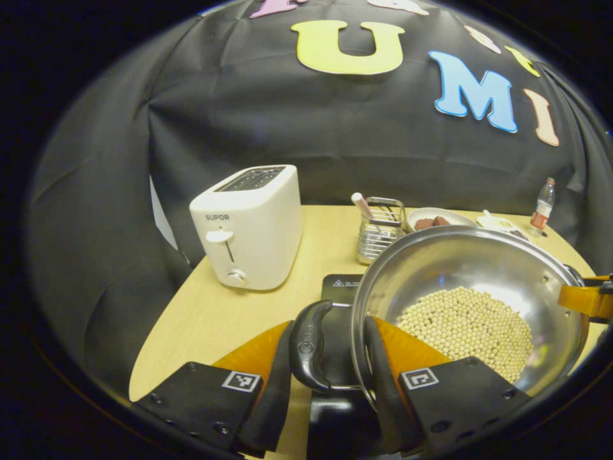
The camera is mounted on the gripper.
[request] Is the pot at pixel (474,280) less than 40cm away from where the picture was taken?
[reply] yep
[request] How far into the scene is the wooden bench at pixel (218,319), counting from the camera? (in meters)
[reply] 0.279m
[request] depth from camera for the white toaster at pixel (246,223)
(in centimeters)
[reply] 25.8cm
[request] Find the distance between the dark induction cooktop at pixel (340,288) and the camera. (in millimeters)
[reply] 264mm
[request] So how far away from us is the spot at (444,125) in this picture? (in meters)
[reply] 0.431m
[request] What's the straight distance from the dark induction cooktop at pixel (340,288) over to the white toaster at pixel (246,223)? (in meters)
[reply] 0.158m
